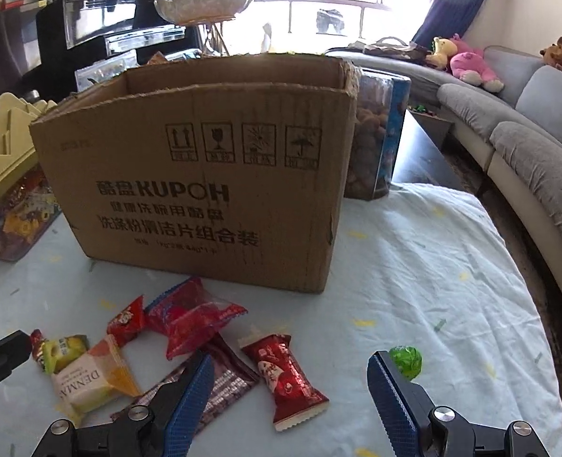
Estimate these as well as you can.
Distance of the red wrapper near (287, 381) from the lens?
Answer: Approximately 14.7 cm.
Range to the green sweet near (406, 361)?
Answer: Approximately 14.9 cm.
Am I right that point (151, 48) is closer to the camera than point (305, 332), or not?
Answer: No.
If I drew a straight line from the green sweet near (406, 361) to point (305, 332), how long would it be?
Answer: Approximately 7.2 cm.
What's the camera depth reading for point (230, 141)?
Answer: Approximately 14.2 cm.
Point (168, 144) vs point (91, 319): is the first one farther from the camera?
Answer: No.
